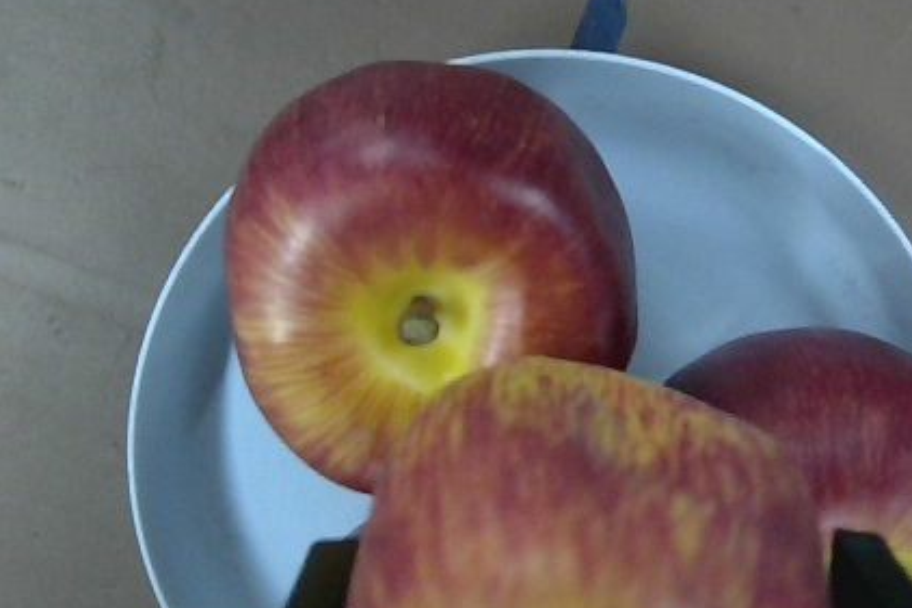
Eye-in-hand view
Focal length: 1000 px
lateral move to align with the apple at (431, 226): 0.026 meters left.
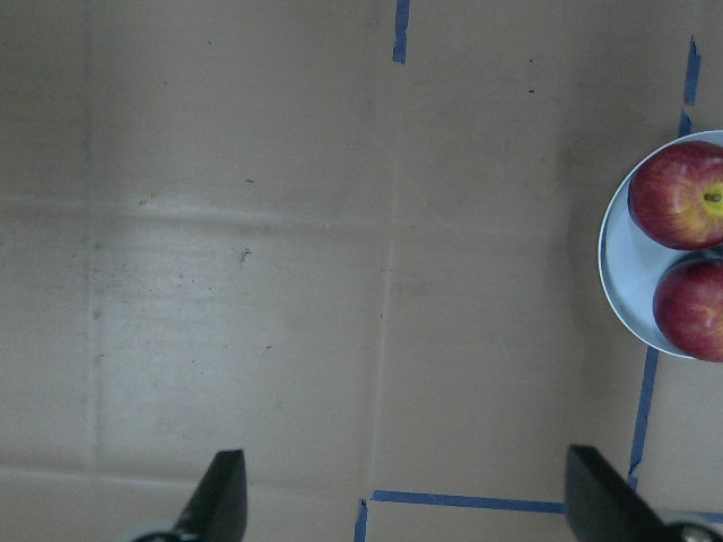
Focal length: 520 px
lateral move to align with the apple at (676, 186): 0.202 meters right.
